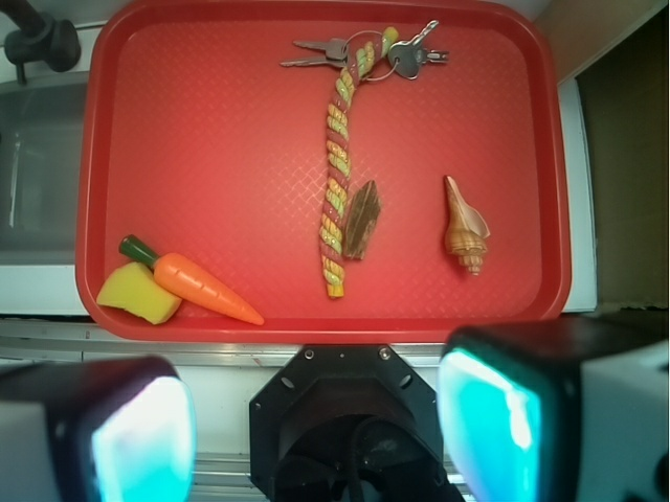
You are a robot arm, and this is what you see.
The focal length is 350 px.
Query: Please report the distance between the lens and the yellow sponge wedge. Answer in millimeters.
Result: Around 261 millimetres.
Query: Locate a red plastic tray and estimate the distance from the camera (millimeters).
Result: (210, 127), 296 millimetres
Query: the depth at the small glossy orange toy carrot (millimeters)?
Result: It's roughly 269 millimetres from the lens.
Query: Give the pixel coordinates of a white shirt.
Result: I can't answer that: there isn't a white shirt in the photo.
